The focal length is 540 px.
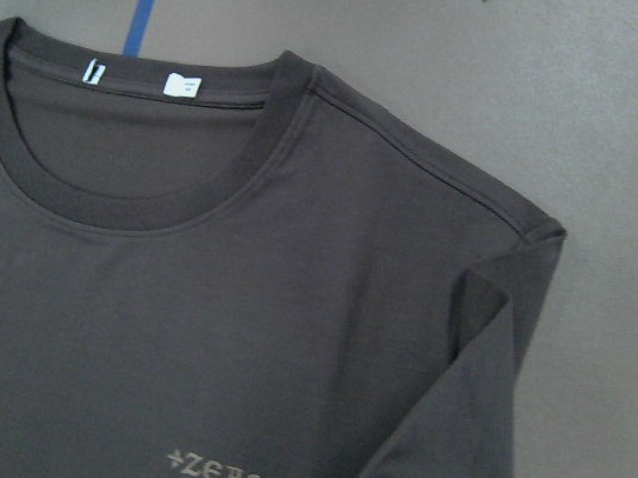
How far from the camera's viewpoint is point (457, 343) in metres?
0.249

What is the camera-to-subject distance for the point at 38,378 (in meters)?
0.275

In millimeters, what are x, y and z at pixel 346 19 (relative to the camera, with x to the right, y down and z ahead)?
(15, -117, 288)

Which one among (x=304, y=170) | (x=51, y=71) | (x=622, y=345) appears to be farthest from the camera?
(x=51, y=71)

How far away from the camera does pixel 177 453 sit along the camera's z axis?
0.258m

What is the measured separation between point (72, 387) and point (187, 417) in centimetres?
6.3

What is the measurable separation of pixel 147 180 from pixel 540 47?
0.212m

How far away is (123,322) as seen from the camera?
0.274 m

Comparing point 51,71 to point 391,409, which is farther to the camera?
point 51,71

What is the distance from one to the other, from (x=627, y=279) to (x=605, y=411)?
0.191 ft

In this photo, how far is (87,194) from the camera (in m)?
0.290

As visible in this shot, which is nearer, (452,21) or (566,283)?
(566,283)

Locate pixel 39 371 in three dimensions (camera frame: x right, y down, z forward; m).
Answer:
(-0.142, 0.067, 0.276)

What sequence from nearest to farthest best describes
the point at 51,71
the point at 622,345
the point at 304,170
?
1. the point at 622,345
2. the point at 304,170
3. the point at 51,71

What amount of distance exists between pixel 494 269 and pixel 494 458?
8.0cm

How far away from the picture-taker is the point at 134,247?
0.280m

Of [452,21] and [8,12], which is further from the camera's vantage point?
[8,12]

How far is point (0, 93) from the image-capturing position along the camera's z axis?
31.0cm

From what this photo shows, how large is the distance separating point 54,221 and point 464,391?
22.3 cm

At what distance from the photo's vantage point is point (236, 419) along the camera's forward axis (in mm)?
256

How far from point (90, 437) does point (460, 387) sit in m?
0.178

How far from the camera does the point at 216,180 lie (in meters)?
0.282

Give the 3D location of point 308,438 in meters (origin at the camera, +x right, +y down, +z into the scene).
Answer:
(-0.005, 0.090, 0.249)
